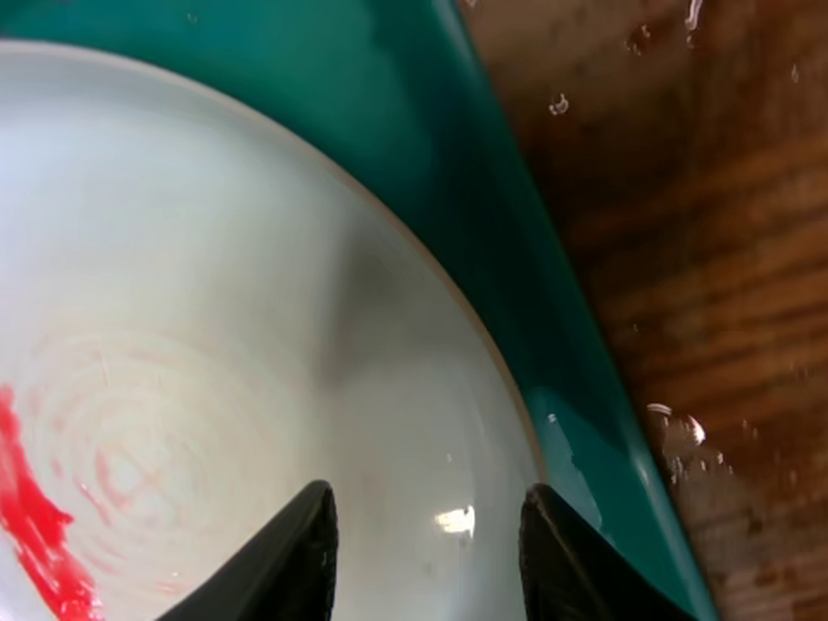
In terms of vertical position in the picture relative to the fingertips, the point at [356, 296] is further up.
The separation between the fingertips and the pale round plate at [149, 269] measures 7.2cm.
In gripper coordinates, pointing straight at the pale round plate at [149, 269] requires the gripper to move up.
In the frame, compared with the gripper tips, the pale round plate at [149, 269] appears higher.
